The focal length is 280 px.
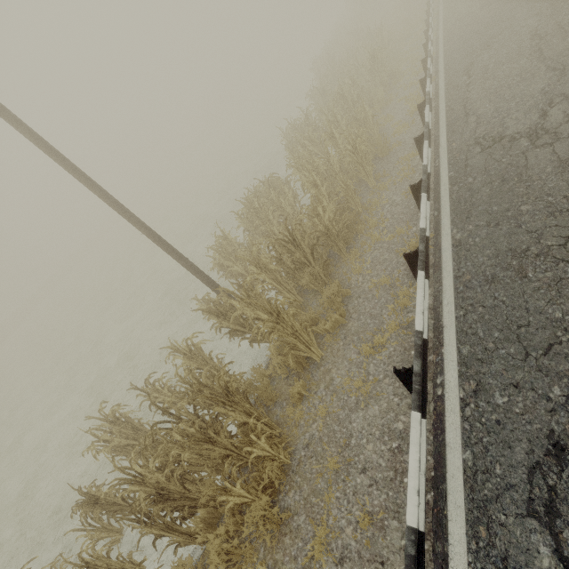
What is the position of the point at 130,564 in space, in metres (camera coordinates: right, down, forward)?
(-2.68, 4.88, 4.95)

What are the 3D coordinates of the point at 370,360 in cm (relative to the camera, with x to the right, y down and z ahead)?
(148, 131, 492)

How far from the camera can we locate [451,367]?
3.94 meters

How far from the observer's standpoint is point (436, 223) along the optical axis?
19.4 ft

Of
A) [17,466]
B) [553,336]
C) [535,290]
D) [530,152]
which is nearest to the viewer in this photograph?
[553,336]

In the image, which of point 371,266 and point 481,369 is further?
point 371,266

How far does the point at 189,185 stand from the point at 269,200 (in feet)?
102

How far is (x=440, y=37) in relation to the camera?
523 inches

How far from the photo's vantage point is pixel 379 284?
5.93m

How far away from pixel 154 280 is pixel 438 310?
1700 cm

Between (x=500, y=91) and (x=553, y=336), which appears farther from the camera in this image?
(x=500, y=91)

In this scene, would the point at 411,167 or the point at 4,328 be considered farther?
the point at 4,328

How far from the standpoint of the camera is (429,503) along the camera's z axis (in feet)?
10.7

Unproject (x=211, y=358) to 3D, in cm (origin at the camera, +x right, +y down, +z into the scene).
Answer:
(-179, 181, 695)

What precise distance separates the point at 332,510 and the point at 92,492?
4.84 metres

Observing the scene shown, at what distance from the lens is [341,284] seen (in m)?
6.59

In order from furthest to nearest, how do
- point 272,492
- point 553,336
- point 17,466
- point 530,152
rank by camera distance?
point 17,466, point 530,152, point 272,492, point 553,336

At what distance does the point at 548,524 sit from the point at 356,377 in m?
2.64

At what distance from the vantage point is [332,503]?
3.87 metres

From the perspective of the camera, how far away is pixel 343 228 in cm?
724

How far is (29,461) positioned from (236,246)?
12.5m
